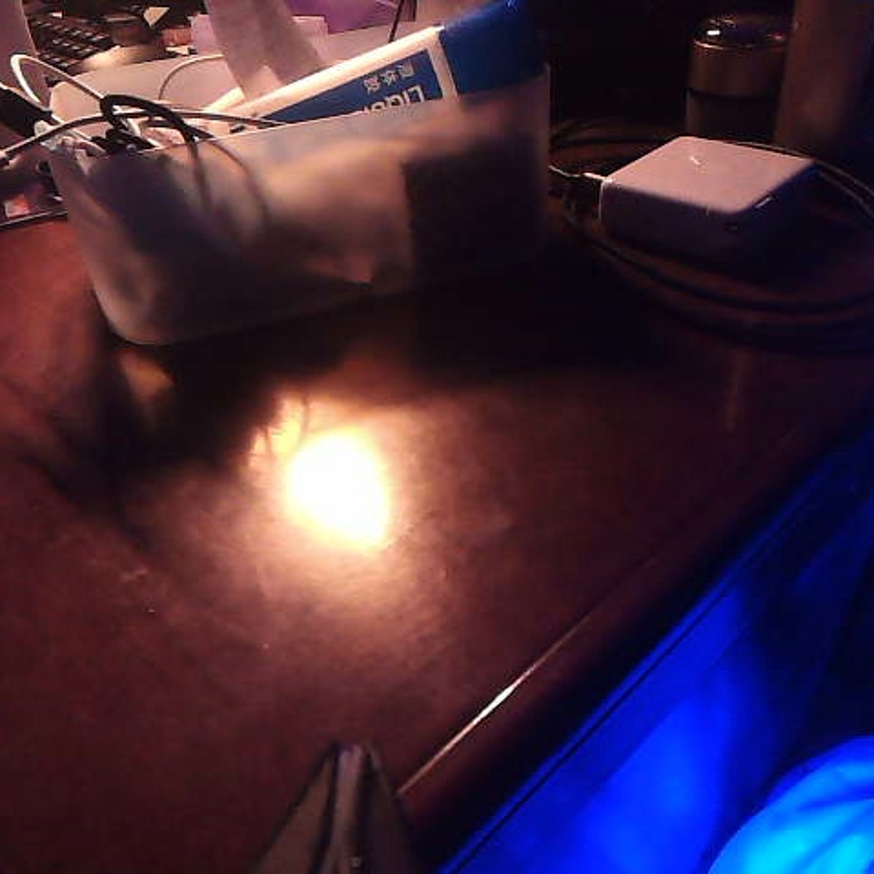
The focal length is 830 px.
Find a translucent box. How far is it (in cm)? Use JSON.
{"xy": [232, 232], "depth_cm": 35.2}
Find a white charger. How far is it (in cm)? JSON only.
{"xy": [701, 199], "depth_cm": 38.7}
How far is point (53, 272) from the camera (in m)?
0.443
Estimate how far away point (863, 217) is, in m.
0.418
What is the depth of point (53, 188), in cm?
52.9
